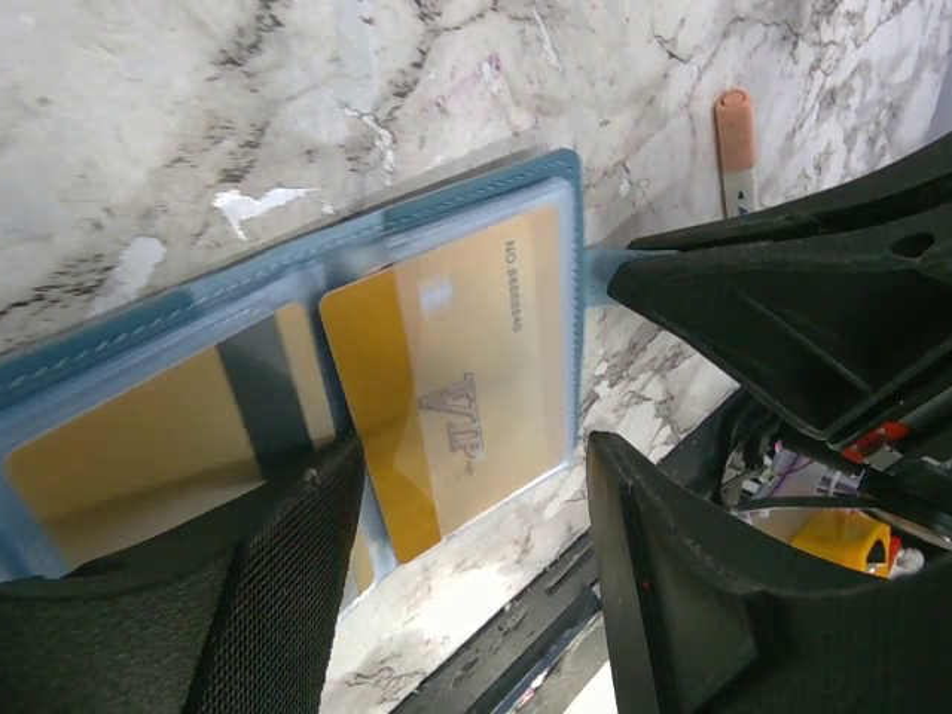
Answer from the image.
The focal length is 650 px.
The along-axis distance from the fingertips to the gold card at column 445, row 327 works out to 2 centimetres.
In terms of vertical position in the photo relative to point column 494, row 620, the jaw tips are further up.
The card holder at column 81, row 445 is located 8 centimetres from the end effector's fingertips.
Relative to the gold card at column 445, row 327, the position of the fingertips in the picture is lower.
